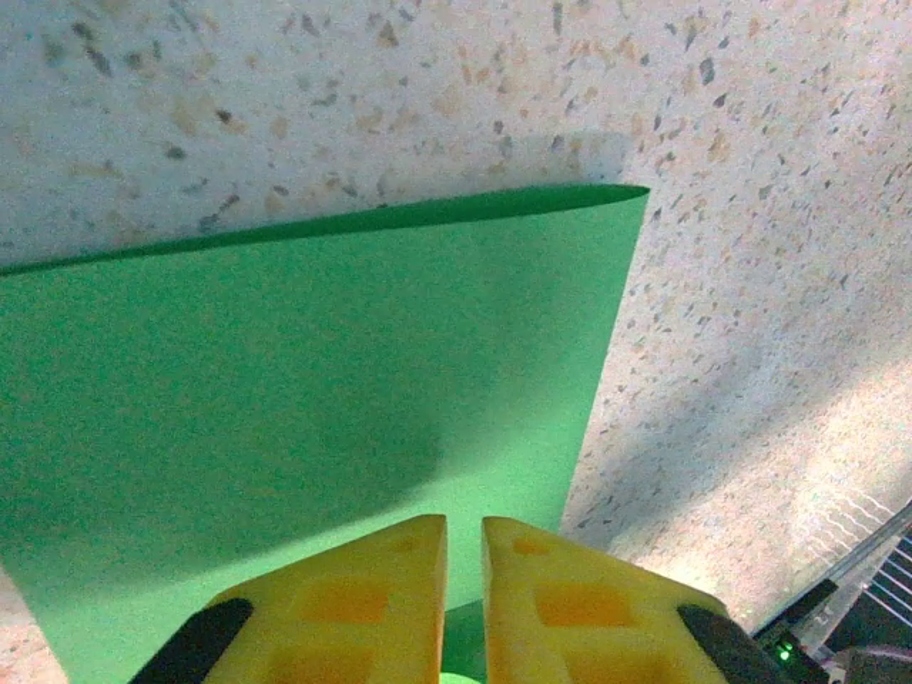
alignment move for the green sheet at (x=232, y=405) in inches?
left: 1.2 in, up: 1.3 in
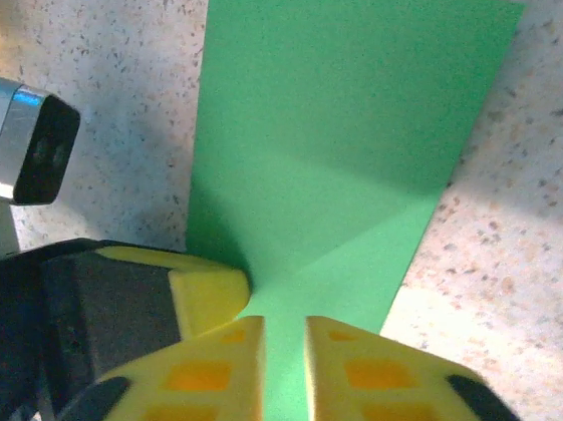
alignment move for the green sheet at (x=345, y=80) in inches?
right: 0.8 in, up: 1.8 in
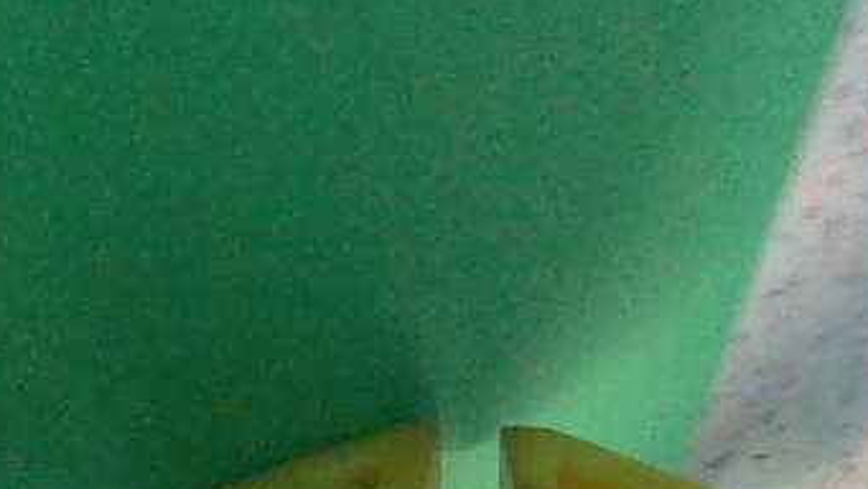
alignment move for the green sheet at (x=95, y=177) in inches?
left: 0.9 in, up: 1.7 in
